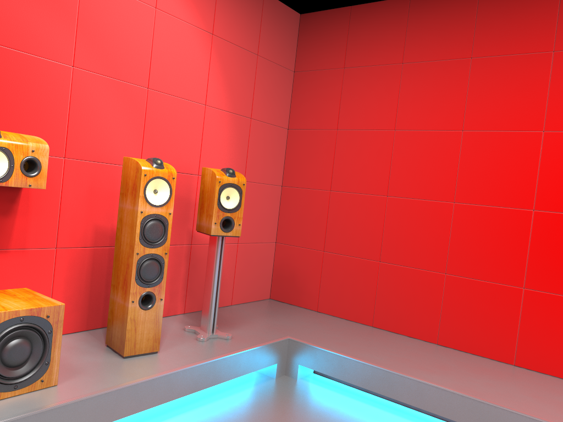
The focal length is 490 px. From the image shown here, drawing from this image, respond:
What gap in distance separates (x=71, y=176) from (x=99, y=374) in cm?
110

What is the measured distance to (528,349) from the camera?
3070mm

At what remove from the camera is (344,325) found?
144 inches

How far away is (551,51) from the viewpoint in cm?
306

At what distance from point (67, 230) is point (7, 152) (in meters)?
0.64

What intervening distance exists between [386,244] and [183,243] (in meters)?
1.50

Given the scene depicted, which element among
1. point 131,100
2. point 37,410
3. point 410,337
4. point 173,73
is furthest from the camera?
point 410,337

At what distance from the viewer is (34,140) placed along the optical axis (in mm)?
2342

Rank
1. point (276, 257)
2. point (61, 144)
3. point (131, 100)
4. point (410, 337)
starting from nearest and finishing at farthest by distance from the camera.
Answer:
point (61, 144) < point (131, 100) < point (410, 337) < point (276, 257)

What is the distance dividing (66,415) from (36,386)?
195mm

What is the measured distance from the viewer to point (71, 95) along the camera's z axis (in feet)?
8.75

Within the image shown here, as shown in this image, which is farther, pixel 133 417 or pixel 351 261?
pixel 351 261

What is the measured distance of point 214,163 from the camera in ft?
11.8

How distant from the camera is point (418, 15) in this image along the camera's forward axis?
11.8ft

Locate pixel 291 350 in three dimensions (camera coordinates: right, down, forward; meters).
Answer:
(0.06, 0.91, 3.18)

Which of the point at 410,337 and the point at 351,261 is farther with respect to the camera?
the point at 351,261

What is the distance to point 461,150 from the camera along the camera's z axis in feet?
11.0

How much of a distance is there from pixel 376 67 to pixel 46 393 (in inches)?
121

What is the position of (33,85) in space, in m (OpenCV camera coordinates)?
(-1.27, -0.64, 2.50)

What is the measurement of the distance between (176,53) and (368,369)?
2.33 metres

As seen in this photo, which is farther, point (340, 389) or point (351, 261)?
point (351, 261)

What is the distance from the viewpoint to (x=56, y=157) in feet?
8.65

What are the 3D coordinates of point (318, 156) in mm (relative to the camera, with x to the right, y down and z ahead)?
(309, -455, 4057)
